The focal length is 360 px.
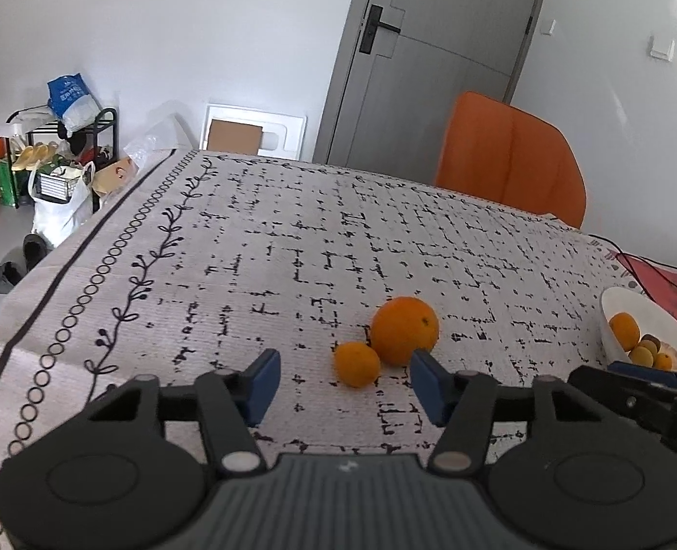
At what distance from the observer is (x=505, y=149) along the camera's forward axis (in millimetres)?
744

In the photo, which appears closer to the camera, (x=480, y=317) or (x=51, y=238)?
(x=480, y=317)

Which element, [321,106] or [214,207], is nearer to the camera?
[214,207]

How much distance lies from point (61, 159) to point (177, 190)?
1420mm

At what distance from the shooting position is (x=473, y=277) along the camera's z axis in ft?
1.020

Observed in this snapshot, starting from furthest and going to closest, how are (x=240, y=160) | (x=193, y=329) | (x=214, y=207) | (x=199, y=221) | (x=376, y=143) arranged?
(x=376, y=143) > (x=240, y=160) > (x=214, y=207) > (x=199, y=221) > (x=193, y=329)

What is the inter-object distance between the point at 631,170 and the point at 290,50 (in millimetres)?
1409

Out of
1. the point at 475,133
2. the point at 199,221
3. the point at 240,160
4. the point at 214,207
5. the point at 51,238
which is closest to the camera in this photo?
the point at 199,221

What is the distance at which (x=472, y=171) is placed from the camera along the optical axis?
0.692m

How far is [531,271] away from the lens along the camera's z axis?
351 mm

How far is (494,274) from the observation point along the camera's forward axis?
32.6 cm

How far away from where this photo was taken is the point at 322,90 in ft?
4.797

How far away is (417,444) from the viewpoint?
0.170 m

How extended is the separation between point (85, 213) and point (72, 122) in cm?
42.3

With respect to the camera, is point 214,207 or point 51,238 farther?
point 51,238

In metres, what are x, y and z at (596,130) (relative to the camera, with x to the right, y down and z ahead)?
(0.934, -0.525, 0.984)

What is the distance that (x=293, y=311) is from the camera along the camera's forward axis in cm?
22.5

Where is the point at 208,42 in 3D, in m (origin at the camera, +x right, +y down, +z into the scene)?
(-0.578, -1.011, 1.268)

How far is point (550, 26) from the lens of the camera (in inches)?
45.69

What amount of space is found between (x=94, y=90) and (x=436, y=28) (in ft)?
5.394

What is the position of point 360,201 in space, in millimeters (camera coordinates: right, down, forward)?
(24, -81, 392)

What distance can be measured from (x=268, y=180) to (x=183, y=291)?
20.5cm

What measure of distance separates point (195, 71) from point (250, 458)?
1.705 meters
